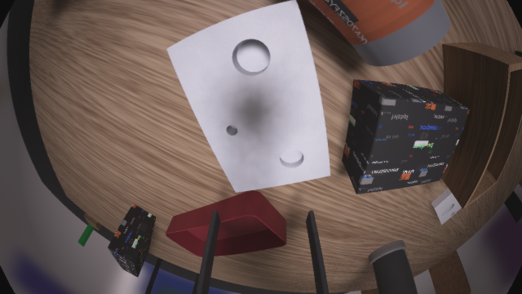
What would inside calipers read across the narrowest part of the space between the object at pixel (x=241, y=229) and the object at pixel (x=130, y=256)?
37mm

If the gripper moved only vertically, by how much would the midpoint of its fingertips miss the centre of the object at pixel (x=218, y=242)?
107mm

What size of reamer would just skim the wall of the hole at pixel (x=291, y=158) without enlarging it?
18mm

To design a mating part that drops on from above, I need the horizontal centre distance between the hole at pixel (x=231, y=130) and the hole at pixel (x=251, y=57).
50mm

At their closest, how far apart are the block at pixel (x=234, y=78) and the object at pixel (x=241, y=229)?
23mm

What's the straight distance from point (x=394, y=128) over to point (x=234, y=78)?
101mm

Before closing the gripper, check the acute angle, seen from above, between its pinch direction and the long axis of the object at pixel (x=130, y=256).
57°

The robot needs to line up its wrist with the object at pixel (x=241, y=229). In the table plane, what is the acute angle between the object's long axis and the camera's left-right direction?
32°

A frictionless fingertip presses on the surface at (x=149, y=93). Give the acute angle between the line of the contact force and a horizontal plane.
90°

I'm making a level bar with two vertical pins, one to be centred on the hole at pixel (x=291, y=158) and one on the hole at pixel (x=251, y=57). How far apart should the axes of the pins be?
75mm

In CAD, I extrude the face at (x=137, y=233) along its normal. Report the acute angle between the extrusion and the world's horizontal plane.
0°

